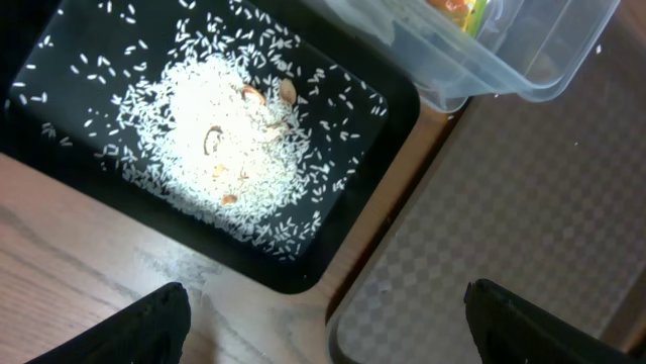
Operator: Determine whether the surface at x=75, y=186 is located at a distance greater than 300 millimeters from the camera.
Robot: No
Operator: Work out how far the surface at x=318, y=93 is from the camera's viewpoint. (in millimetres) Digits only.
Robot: 268
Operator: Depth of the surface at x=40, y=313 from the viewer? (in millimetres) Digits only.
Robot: 252
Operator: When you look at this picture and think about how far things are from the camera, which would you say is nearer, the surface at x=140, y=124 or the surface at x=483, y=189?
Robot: surface at x=140, y=124
